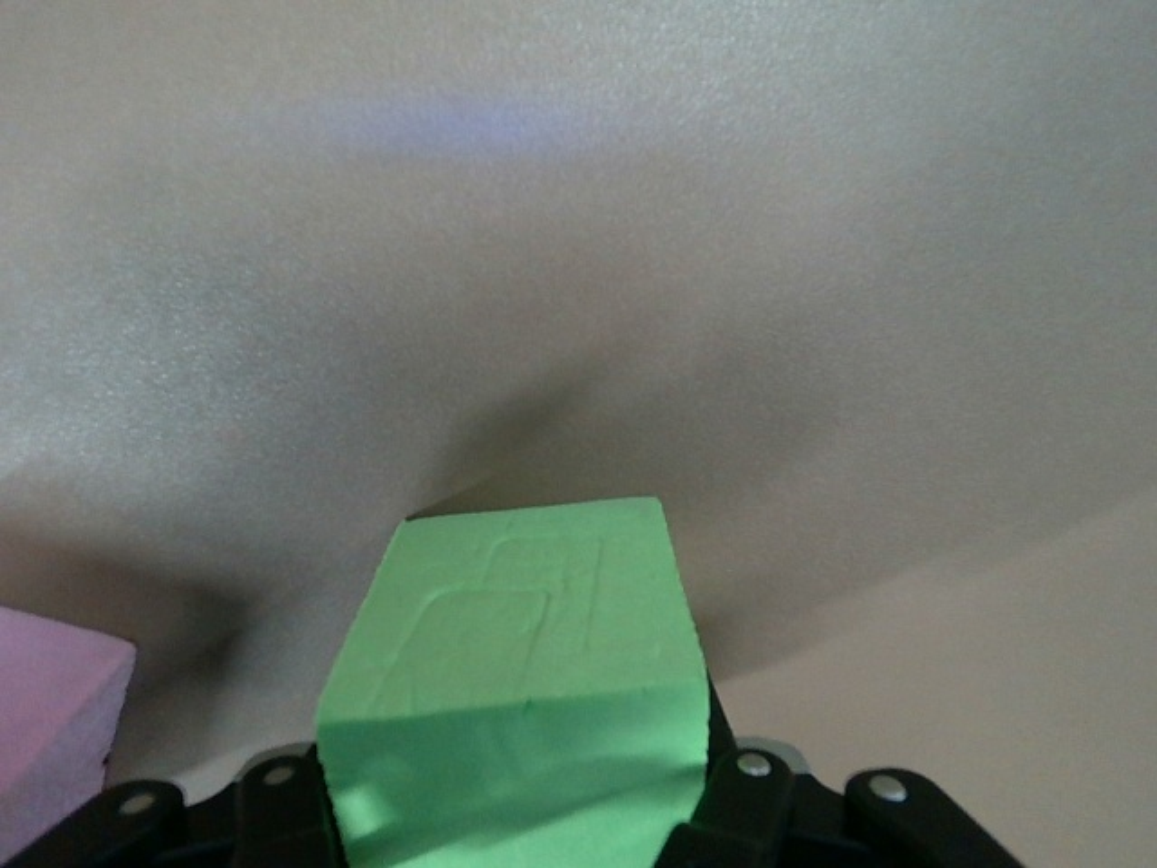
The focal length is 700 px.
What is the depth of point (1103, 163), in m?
0.133
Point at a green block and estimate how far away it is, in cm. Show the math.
Position in the image: (512, 715)
Endpoints: (328, 683), (705, 683)
Apparent size = 705 − 328 = 377 px
Actual size ≈ 5.8 cm
Distance from the camera = focal length × actual size ÷ apparent size = 700 × 5.8 ÷ 377 = 10.8 cm
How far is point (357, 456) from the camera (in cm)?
15.2
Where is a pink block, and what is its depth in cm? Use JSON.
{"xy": [65, 673], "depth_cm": 15.5}
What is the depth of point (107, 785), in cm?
18.6
